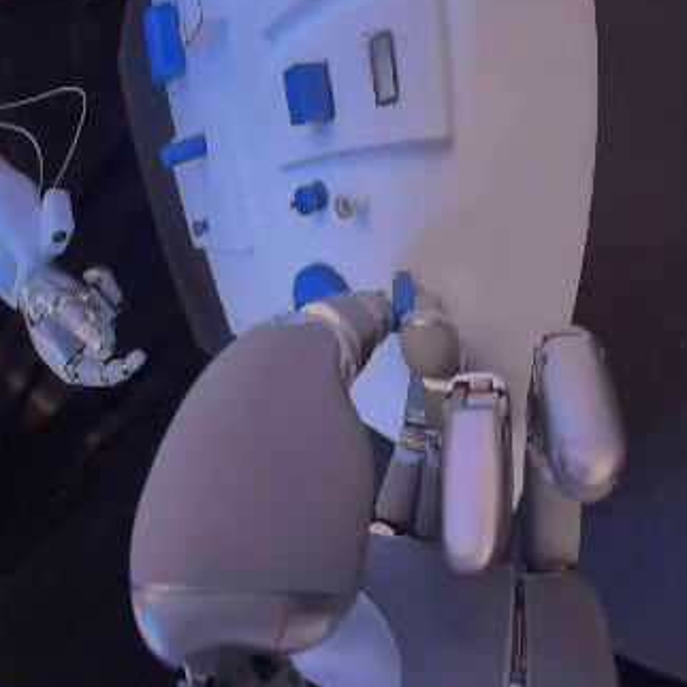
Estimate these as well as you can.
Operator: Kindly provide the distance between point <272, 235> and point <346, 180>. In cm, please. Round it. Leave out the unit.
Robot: 9
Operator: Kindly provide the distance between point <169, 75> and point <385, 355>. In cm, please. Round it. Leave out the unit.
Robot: 29
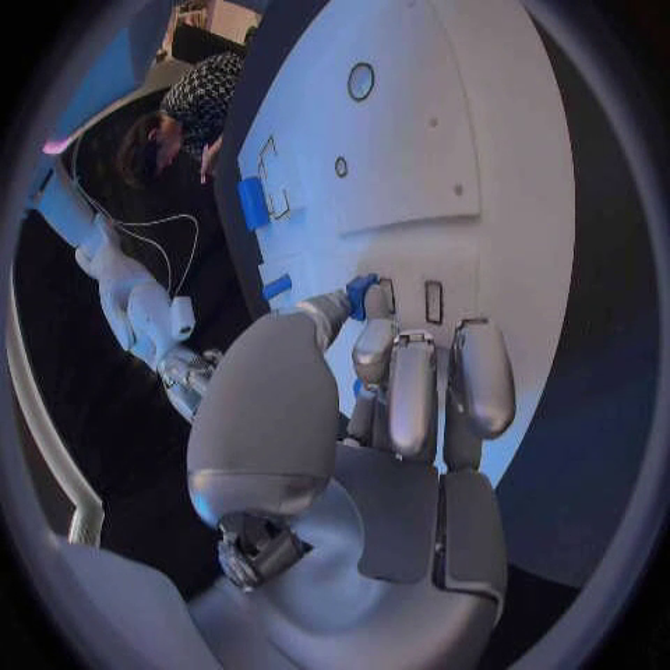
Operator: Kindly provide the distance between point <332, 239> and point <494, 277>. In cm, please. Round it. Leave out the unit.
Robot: 13
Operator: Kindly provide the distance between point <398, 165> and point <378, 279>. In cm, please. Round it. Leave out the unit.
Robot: 7
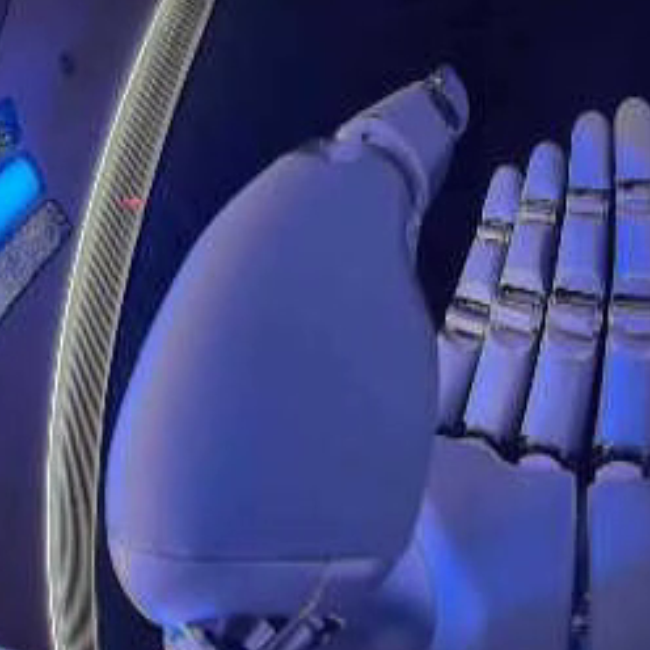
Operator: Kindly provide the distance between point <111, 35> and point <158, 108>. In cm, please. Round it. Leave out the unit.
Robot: 33
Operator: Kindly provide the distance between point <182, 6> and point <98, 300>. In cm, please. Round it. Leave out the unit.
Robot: 109
